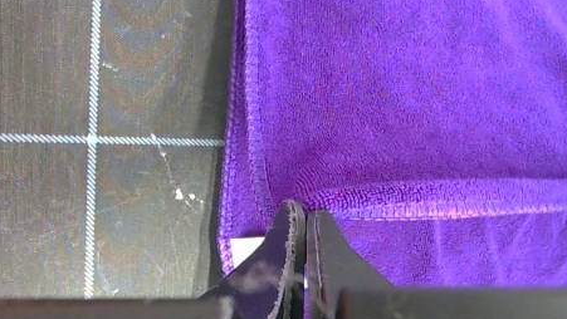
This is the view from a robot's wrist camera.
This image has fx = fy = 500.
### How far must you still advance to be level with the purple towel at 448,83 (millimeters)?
120mm

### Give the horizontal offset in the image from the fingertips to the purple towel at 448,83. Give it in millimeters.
right by 76mm

